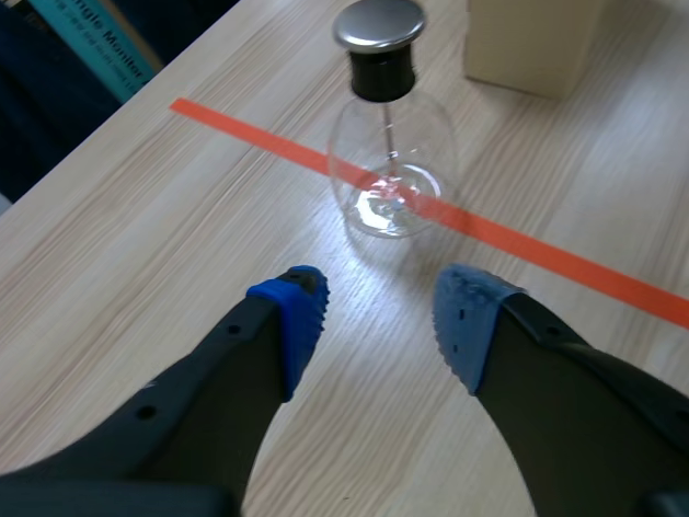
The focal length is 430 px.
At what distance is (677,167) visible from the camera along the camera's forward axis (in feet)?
1.059

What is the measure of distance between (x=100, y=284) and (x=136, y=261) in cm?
3.6

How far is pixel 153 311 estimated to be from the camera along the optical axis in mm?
350

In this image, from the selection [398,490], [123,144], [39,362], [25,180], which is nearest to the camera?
[398,490]

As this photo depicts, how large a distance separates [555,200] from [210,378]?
0.317 m

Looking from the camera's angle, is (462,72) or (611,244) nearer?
(611,244)

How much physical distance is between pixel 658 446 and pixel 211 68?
0.547m

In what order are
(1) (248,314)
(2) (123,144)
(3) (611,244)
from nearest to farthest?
1. (1) (248,314)
2. (3) (611,244)
3. (2) (123,144)

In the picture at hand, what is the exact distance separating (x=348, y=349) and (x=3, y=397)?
0.919 feet

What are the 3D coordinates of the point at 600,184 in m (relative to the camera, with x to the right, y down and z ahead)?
(0.197, -0.057, 0.328)

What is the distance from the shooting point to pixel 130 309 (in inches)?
14.00

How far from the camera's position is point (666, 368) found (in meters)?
0.256

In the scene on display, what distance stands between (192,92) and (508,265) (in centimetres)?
39.3

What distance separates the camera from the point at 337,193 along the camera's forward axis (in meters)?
0.319

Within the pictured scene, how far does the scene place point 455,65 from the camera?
42.7 centimetres

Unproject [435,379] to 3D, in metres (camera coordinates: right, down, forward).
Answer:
(0.059, 0.079, 0.280)

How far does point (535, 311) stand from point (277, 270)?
0.854ft

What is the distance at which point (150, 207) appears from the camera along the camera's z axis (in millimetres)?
411

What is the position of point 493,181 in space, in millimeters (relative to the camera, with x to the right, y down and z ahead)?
(121, -62, 349)

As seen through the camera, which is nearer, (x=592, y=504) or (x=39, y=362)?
(x=592, y=504)

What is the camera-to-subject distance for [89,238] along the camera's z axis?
0.407 metres

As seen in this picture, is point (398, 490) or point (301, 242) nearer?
point (398, 490)

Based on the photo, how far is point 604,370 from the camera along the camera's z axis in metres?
0.080
